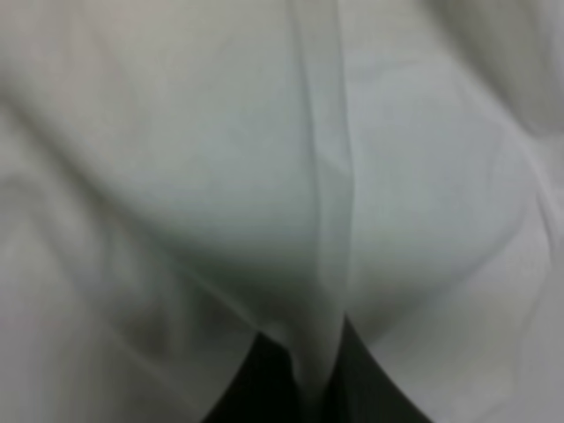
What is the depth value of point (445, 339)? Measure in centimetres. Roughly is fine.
19 centimetres.
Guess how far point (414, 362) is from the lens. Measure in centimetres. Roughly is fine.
18 centimetres.
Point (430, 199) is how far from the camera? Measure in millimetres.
168 millimetres.
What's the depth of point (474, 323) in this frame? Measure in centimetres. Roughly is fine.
19 centimetres.
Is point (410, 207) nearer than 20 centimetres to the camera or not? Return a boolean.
True
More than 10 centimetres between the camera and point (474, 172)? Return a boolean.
True
